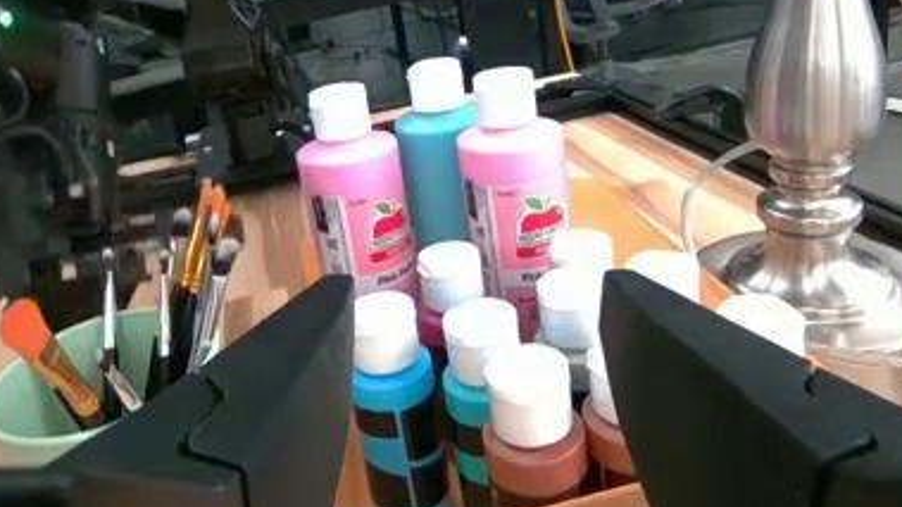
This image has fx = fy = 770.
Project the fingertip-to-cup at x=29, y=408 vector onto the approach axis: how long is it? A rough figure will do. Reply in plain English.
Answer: Around 141 millimetres forward.
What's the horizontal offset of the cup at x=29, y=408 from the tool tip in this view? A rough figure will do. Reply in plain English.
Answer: 156 millimetres left.
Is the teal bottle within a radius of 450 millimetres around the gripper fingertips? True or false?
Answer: True
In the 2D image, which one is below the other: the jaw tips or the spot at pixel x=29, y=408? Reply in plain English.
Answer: In the 2D image, the spot at pixel x=29, y=408 is below the jaw tips.
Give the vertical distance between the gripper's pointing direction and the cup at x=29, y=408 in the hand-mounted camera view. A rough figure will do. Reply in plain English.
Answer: Move 129 millimetres down.
